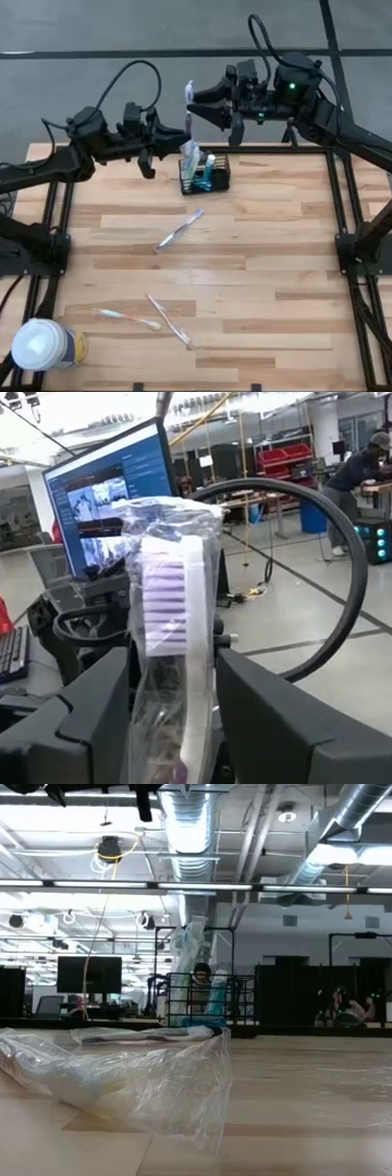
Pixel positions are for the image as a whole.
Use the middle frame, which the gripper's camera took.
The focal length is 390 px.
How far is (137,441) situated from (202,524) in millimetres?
872

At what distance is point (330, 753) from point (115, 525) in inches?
42.82

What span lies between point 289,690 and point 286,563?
5207mm

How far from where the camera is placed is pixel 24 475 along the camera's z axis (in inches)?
202.65

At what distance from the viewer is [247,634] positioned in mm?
3357

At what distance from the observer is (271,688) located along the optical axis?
8.1 centimetres

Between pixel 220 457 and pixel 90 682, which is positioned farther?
pixel 220 457

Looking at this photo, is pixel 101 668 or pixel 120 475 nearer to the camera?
pixel 101 668

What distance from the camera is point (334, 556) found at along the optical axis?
5.215 meters

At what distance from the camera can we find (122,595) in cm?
27.2

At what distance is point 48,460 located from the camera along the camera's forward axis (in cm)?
514.5

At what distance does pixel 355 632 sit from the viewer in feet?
10.421

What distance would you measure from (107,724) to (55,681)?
1.071 m

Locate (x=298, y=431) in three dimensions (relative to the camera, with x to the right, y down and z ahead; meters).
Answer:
(1.423, -2.213, 5.805)

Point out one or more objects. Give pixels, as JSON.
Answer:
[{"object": "clear wrapper", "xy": [169, 608]}]

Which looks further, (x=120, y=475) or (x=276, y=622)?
(x=276, y=622)

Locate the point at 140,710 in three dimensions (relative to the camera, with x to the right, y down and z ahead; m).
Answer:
(-0.016, 0.035, 0.110)

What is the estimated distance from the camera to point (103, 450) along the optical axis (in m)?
1.016
